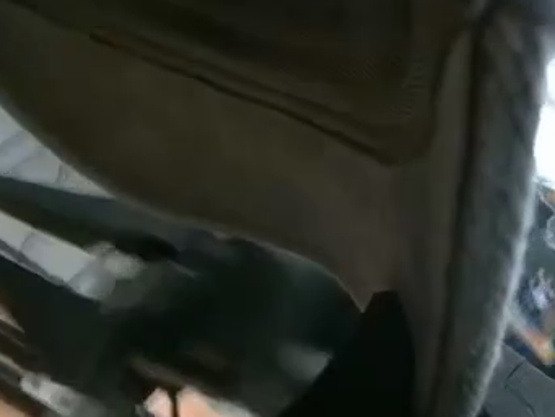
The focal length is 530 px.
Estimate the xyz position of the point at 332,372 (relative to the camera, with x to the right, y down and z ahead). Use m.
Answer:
(0.008, 0.022, 0.071)

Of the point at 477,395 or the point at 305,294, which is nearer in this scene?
the point at 477,395

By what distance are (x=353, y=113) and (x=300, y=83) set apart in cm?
1.4

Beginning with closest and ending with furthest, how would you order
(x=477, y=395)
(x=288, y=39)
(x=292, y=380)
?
(x=477, y=395) < (x=288, y=39) < (x=292, y=380)

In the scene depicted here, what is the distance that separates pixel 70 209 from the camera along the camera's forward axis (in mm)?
223

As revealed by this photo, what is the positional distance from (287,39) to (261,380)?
13.0cm

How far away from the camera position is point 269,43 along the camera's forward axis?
0.111 m

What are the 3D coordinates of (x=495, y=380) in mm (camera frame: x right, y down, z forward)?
(29, 23, 66)

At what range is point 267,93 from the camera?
115mm

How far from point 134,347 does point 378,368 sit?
0.158 metres

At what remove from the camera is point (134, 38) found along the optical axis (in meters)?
0.125

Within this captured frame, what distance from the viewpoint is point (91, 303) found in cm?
21.5

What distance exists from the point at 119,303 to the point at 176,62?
0.122 m

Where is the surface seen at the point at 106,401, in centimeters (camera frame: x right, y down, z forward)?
(-6.5, 7.5, 21.3)

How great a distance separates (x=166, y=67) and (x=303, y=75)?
3.5 centimetres

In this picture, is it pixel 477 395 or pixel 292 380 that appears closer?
pixel 477 395

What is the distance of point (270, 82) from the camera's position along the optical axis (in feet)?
0.372

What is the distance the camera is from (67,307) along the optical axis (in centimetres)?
21.2

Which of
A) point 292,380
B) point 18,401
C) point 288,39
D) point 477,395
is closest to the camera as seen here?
point 477,395

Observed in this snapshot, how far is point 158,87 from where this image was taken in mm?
128

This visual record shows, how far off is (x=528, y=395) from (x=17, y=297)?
0.642 ft

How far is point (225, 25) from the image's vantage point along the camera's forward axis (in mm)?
115
